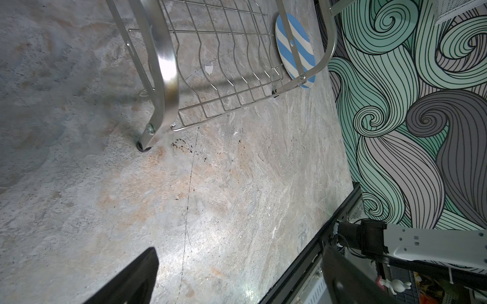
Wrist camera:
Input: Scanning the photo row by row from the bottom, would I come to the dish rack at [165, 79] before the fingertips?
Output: no
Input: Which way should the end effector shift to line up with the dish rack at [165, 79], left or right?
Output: left
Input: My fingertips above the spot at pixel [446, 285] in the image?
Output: yes
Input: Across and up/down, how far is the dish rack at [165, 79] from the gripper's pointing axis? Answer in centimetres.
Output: 4.4 to the left; 8.0 up
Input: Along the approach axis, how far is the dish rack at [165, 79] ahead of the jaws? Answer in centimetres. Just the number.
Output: 5.1
